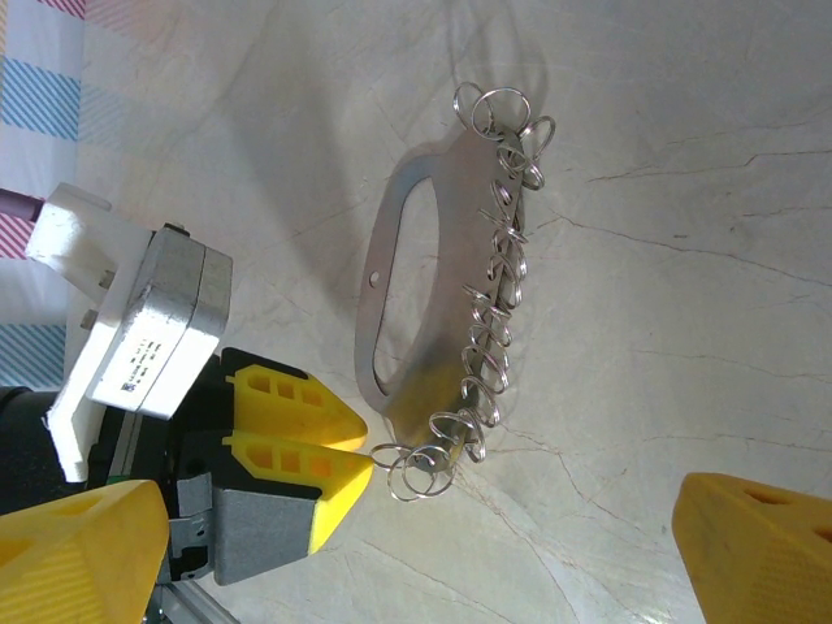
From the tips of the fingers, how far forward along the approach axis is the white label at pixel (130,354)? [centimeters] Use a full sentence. For the fingertips to be even with the white label at pixel (130,354), the arm must advance 4.9 cm.
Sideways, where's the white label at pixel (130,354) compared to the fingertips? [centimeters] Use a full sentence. The off-center distance of the white label at pixel (130,354) from the gripper centerline is 7.6 cm left.
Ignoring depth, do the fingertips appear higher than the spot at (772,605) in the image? Yes.
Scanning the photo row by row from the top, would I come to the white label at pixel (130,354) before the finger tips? Yes.
